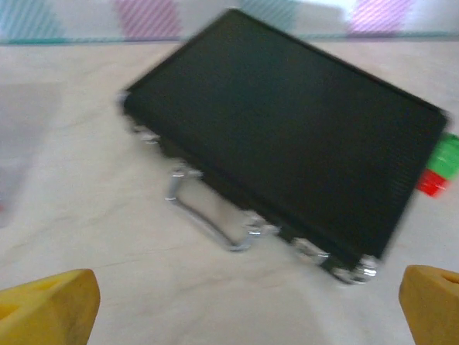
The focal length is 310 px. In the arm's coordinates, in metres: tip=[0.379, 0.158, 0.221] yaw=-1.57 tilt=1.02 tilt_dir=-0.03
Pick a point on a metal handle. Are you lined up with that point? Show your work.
Metal handle: at (257, 226)
Where the gripper would land if it went straight down: (239, 333)
Gap right in the picture ≈ 0.016 m
Gap up in the picture ≈ 0.087 m
Picture right, in the arm's axes = (cos(yaw), sin(yaw)) = (cos(-1.57), sin(-1.57)) = (0.001, -1.000)
Picture up, in the arm's axes = (-sin(yaw), cos(yaw)) = (1.000, 0.001)
Move = gap right · picture right + gap up · picture up = 0.016 · (0.001, -1.000) + 0.087 · (1.000, 0.001) = (0.087, -0.016) m
Target = tip + move = (0.379, 0.158) + (0.087, -0.016) = (0.466, 0.142) m
Distance to move = √(0.087² + (-0.016)²) = 0.088 m
Lined up (within 0.02 m)? 0.088 ≥ 0.02, so no
